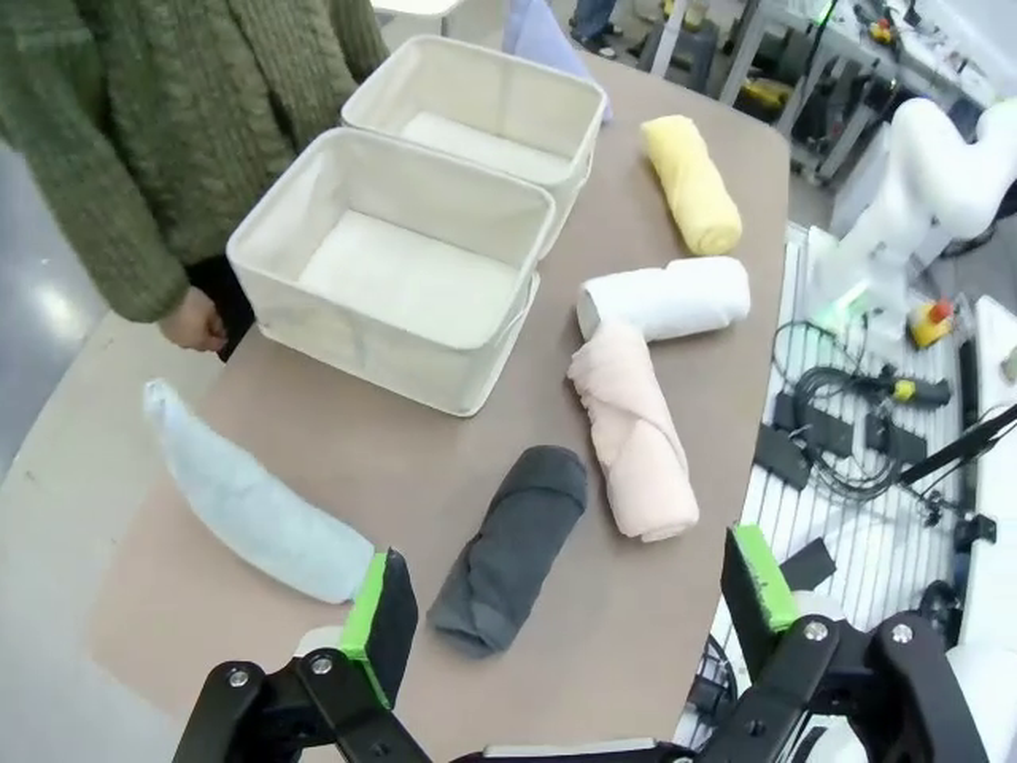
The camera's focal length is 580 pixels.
**Given that the pink roll at pixel (641, 453) won't move, must the dark grey towel at pixel (482, 608) go left or right to reach it?**
Right

**is the pink roll at pixel (641, 453) too wide for a gripper opening of 4 cm? Return a boolean.**
True

**In this gripper camera view, is the dark grey towel at pixel (482, 608) too wide to fit between fingers that open to 20 cm? Return a boolean.**
False

**To be placed on the dark grey towel at pixel (482, 608), does the pink roll at pixel (641, 453) have to go down or up in the frame?**
Down

